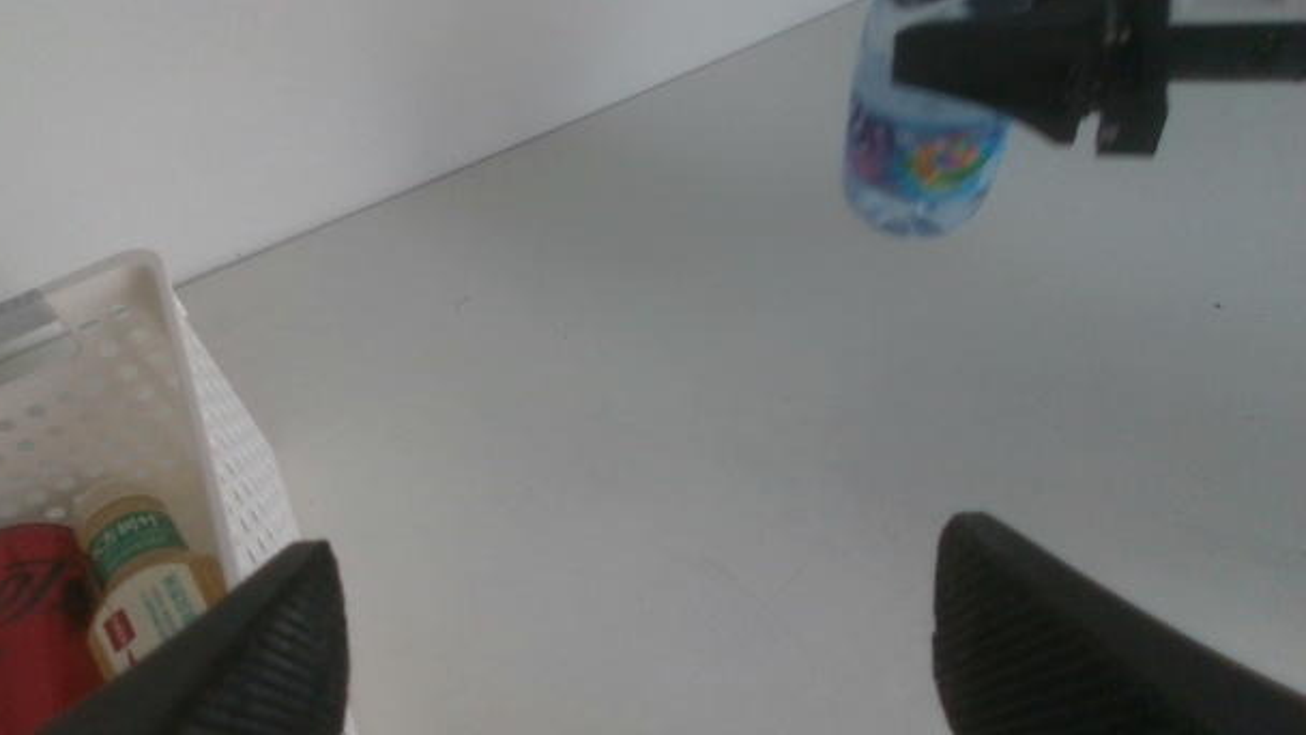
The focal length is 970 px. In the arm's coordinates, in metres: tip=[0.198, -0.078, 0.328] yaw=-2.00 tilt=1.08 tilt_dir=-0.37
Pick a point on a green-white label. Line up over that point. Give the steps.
Green-white label: pixel (144, 585)
Where the gripper would land: below the image
Error right in the image ≈ -0.234 m
Error up in the image ≈ 0.145 m
Image right, in the arm's axes = (cos(yaw), sin(yaw)) = (cos(-2.00), sin(-2.00)) = (-0.416, -0.909)
Image up, in the arm's axes = (-sin(yaw), cos(yaw)) = (0.909, -0.416)
Move = error right · image right + error up · image up = -0.234 · (-0.416, -0.909) + 0.145 · (0.909, -0.416) = (0.229, 0.152) m
Target = tip + move = (0.198, -0.078) + (0.229, 0.152) = (0.427, 0.074) m
Distance to move = √(0.229² + 0.152²) = 0.275 m
Lined up already (within 0.02 m)? 0.275 ≥ 0.02, so no
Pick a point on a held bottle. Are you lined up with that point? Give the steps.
Held bottle: pixel (924, 134)
Where the gripper would land: below the image
Error right in the image ≈ 0.100 m
Error up in the image ≈ 0.246 m
Image right, in the arm's axes = (cos(yaw), sin(yaw)) = (cos(-2.00), sin(-2.00)) = (-0.416, -0.909)
Image up, in the arm's axes = (-sin(yaw), cos(yaw)) = (0.909, -0.416)
Move = error right · image right + error up · image up = 0.100 · (-0.416, -0.909) + 0.246 · (0.909, -0.416) = (0.182, -0.193) m
Target = tip + move = (0.198, -0.078) + (0.182, -0.193) = (0.380, -0.271) m
Distance to move = √(0.182² + (-0.193)²) = 0.265 m
Lined up (within 0.02 m)? 0.265 ≥ 0.02, so no
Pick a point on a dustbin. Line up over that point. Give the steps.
Dustbin: pixel (168, 424)
Where the gripper would land: below the image
Error right in the image ≈ -0.266 m
Error up in the image ≈ 0.249 m
Image right, in the arm's axes = (cos(yaw), sin(yaw)) = (cos(-2.00), sin(-2.00)) = (-0.416, -0.909)
Image up, in the arm's axes = (-sin(yaw), cos(yaw)) = (0.909, -0.416)
Move = error right · image right + error up · image up = -0.266 · (-0.416, -0.909) + 0.249 · (0.909, -0.416) = (0.337, 0.138) m
Target = tip + move = (0.198, -0.078) + (0.337, 0.138) = (0.535, 0.060) m
Distance to move = √(0.337² + 0.138²) = 0.364 m
Lined up already (within 0.02 m)? 0.364 ≥ 0.02, so no
